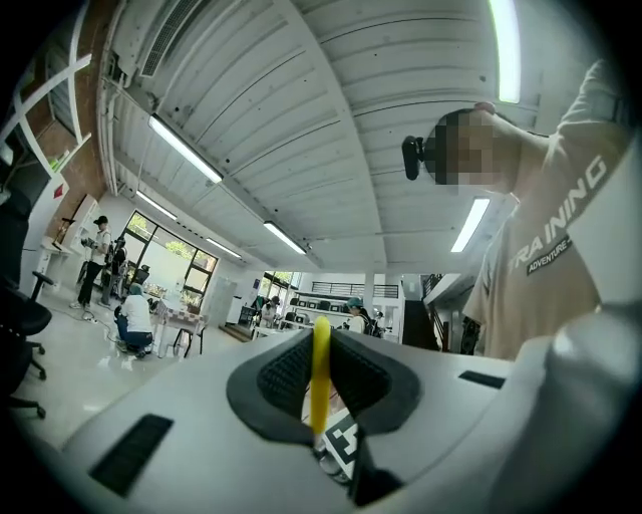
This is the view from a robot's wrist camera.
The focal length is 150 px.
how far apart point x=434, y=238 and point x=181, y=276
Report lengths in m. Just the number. 7.01
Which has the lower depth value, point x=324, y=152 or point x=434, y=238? point x=324, y=152
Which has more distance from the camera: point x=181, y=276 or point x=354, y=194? point x=181, y=276
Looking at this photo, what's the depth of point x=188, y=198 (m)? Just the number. 2.54
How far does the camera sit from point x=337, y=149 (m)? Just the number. 1.46
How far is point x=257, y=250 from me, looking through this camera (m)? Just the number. 4.42
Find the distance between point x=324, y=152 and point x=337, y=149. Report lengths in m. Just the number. 0.15
